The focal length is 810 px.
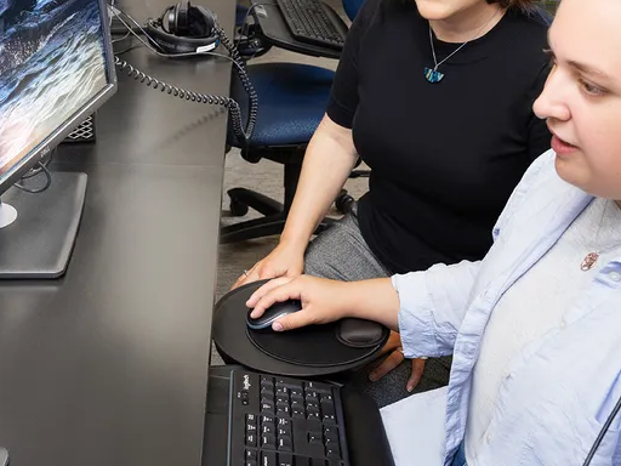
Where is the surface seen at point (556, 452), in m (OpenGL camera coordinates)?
(0.24, -0.22, -0.86)

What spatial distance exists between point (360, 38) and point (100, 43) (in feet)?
1.77

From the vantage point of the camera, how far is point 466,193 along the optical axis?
4.58 feet

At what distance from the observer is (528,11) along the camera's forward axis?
1.38 m

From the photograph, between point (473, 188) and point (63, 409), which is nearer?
point (63, 409)

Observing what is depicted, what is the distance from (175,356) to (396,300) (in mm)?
375

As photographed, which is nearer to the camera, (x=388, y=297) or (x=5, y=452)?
(x=5, y=452)

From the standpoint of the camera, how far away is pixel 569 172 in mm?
812

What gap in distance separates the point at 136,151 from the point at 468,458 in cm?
72

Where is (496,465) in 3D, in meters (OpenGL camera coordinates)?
(0.20, -0.25, -0.93)

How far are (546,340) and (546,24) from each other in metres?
0.70

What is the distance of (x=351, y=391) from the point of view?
105 cm

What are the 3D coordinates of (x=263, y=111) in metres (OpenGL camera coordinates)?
(-0.12, 0.32, -2.11)

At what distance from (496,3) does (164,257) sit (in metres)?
0.73

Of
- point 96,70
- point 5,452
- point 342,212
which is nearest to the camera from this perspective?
point 5,452

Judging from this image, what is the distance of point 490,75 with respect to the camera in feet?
4.46

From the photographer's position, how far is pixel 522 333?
3.19ft

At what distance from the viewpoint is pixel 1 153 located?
981 mm

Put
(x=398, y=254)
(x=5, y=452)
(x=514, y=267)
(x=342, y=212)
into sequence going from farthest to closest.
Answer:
(x=342, y=212), (x=398, y=254), (x=514, y=267), (x=5, y=452)

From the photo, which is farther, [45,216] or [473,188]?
[473,188]

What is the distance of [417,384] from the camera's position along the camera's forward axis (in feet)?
4.46

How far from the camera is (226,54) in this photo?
5.99ft

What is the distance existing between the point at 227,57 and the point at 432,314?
882 millimetres
